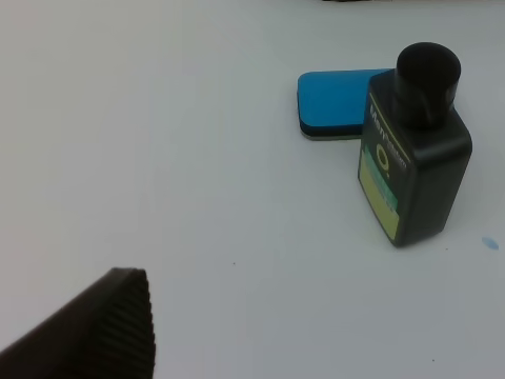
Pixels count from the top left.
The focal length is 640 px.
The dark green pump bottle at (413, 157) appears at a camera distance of 32 cm.
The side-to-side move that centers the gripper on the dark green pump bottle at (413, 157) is 4 cm right.
